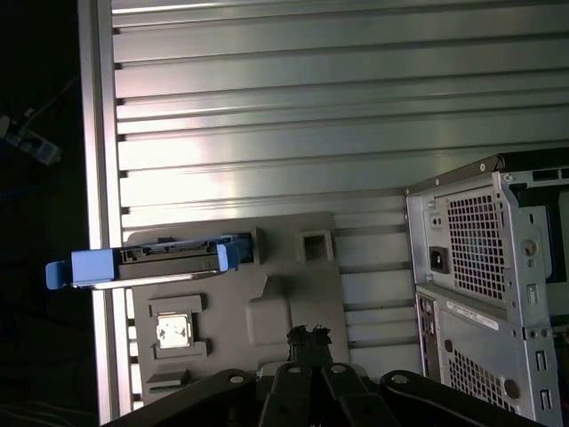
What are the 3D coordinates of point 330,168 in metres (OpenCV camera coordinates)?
(0.049, -0.052, 0.375)

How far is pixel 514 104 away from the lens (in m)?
0.378

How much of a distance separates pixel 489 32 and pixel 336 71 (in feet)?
0.570

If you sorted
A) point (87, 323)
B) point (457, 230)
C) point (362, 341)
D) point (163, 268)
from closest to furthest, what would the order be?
point (163, 268), point (457, 230), point (362, 341), point (87, 323)

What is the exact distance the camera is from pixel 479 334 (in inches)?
9.65

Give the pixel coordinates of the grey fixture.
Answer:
(292, 298)

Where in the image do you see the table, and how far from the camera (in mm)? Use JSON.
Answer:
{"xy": [311, 133], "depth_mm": 377}

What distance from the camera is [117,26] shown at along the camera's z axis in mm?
381

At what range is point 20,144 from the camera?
45.36 inches

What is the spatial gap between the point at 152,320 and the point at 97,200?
14.0 cm

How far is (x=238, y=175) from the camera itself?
1.231 feet

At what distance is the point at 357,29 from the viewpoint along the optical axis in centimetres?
38.1

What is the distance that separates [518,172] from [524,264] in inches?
2.15

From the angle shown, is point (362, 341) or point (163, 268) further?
point (362, 341)

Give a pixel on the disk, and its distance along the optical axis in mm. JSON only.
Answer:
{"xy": [169, 255], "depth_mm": 219}

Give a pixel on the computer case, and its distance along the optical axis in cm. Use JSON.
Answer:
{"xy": [485, 240], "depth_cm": 25.6}

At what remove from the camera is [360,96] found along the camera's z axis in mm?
378

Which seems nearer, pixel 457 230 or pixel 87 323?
pixel 457 230

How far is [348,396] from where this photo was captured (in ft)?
0.312

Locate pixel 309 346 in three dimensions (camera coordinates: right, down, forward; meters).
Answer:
(0.011, 0.054, 0.147)
